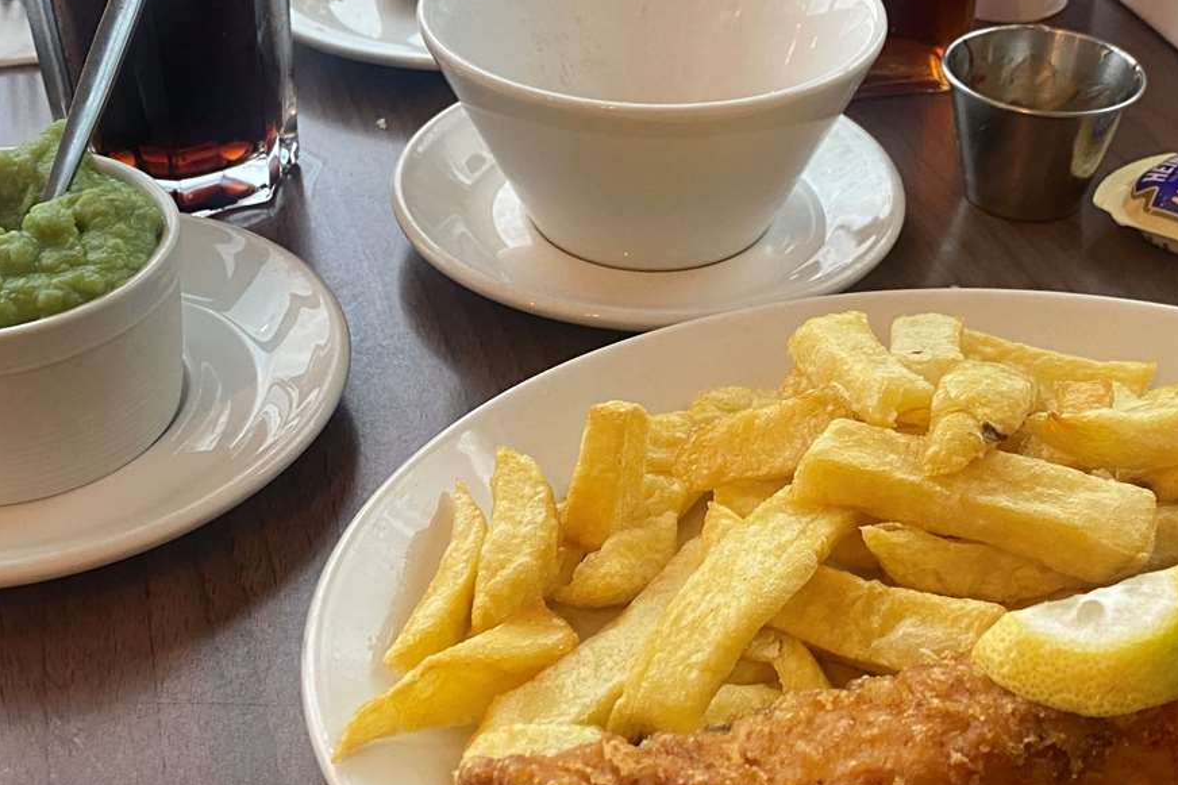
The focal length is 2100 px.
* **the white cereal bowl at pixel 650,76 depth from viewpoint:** 679 millimetres
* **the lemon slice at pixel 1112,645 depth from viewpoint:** 422 millimetres
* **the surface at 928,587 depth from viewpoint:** 484 millimetres
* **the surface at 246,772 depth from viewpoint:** 465 millimetres
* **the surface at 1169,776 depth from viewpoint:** 428 millimetres
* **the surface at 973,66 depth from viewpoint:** 689 millimetres
